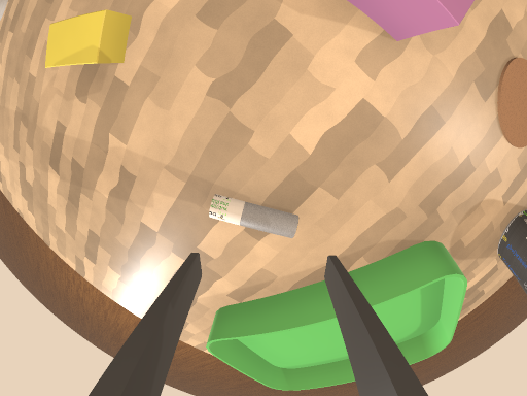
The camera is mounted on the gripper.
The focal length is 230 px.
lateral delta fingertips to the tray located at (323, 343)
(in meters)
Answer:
0.084 m right.
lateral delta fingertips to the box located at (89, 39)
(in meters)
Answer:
0.116 m left.
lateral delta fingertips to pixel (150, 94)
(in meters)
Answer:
0.083 m left.
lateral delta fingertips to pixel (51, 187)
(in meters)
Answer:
0.262 m left.
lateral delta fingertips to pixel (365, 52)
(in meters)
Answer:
0.065 m right.
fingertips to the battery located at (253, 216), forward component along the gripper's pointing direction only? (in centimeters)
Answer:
Looks like 4.2 cm.
